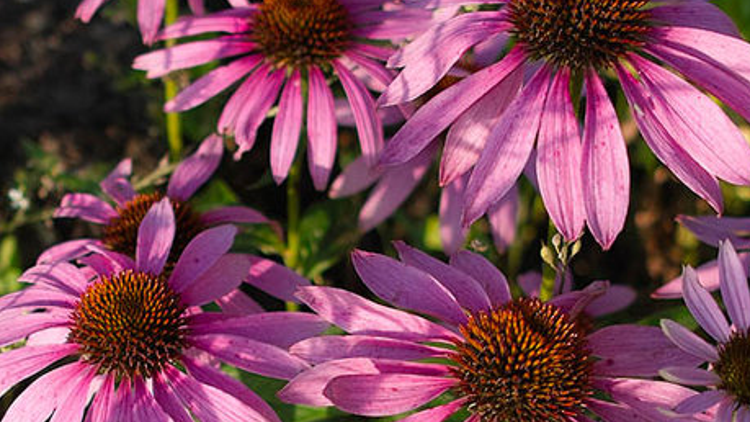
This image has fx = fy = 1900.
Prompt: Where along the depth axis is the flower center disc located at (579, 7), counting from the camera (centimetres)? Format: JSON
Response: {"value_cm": 41.2}

